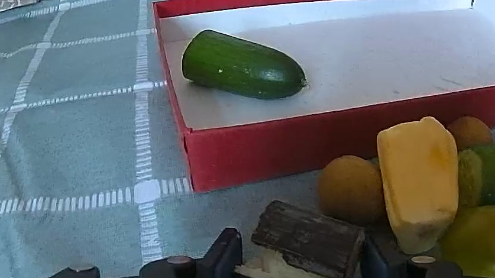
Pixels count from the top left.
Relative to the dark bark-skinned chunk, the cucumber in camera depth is farther.
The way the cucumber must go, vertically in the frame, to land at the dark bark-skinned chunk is down.
